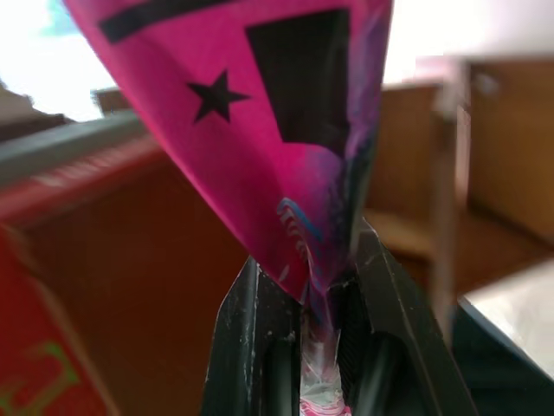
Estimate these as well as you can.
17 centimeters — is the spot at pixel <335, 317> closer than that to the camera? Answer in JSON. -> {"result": true}
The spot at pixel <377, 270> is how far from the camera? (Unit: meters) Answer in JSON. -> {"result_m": 0.068}
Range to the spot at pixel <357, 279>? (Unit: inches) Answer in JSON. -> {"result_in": 2.6}
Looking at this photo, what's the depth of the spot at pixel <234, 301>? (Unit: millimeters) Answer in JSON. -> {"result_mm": 65}
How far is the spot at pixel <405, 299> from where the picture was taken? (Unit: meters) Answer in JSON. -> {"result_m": 0.064}
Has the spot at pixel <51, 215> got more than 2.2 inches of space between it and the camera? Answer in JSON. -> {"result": true}
